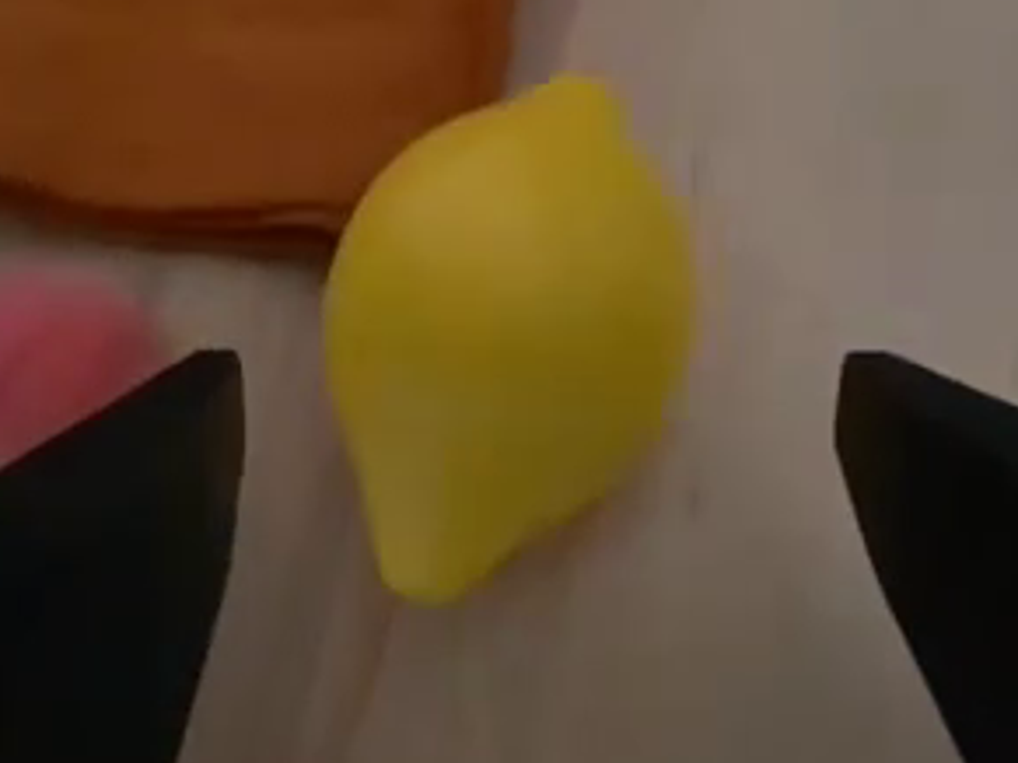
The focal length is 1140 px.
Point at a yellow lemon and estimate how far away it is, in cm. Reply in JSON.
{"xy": [509, 330], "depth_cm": 11.9}
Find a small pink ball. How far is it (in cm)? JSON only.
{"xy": [36, 358], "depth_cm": 14.4}
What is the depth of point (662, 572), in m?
0.142
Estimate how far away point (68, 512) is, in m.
0.073
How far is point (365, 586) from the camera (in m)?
0.147
